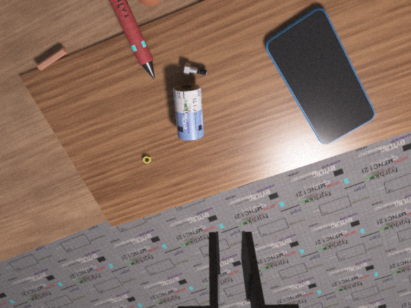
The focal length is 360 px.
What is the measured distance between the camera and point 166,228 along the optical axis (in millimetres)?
1421

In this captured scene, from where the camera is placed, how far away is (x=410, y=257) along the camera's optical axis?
1.476 metres

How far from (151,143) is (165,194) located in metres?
0.081

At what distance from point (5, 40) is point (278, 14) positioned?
0.314 m

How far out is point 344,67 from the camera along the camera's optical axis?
0.419 m

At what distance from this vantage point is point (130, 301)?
159.5cm

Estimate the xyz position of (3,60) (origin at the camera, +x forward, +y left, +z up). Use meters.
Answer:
(0.430, 0.239, 0.111)

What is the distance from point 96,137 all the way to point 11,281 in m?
1.398

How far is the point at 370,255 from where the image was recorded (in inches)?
58.00

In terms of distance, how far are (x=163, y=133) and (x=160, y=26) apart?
132 millimetres

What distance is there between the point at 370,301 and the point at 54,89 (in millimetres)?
1642

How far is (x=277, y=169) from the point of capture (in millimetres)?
488

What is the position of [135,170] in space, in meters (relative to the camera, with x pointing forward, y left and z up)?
(0.490, 0.096, -0.022)

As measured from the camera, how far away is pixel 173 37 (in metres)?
0.414

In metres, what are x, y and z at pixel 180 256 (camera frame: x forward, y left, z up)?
(1.483, 0.105, -0.425)

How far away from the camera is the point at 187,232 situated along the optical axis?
1427 millimetres

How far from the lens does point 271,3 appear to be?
397 millimetres
